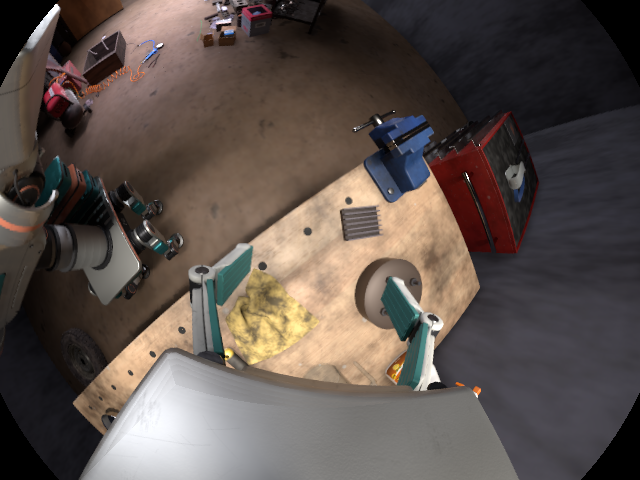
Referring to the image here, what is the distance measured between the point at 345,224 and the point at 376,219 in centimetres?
8.6

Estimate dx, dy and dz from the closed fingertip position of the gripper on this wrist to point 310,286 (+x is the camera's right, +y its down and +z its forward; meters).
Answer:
(-0.020, 0.069, 0.286)

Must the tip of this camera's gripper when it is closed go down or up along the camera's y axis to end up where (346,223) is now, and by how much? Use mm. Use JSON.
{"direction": "up", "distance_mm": 68}

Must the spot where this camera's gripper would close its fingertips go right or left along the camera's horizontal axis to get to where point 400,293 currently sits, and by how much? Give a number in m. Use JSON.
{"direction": "right", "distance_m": 0.061}

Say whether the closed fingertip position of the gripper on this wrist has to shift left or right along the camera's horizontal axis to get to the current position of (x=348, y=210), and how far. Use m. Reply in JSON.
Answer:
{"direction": "right", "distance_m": 0.063}

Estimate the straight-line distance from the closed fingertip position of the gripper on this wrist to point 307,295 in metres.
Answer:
0.299

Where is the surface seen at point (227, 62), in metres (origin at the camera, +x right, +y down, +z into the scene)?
(-0.728, -1.398, 1.159)

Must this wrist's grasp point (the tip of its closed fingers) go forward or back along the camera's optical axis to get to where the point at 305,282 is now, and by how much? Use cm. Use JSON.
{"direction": "forward", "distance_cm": 28.3}

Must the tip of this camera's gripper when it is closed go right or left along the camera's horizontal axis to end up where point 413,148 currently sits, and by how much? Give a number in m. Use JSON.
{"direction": "right", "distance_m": 0.196}

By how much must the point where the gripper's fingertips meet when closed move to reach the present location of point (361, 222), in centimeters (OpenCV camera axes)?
(9.1, -7.0, 29.0)

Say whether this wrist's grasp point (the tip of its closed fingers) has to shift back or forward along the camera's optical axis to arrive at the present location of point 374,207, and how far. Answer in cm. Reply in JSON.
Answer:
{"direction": "forward", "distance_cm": 31.6}

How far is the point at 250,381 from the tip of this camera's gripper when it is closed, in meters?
0.129

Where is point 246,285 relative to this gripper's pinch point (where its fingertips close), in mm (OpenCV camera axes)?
(-151, 62, 245)

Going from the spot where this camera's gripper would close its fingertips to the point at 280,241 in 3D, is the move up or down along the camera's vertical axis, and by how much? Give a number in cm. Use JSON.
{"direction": "up", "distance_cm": 2.9}

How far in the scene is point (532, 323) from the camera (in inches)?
14.42

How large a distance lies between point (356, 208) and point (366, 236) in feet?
0.218

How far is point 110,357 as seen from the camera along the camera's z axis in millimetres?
892

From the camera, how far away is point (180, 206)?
1120 mm

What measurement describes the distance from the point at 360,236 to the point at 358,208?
6.3 centimetres

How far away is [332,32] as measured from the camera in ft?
4.645
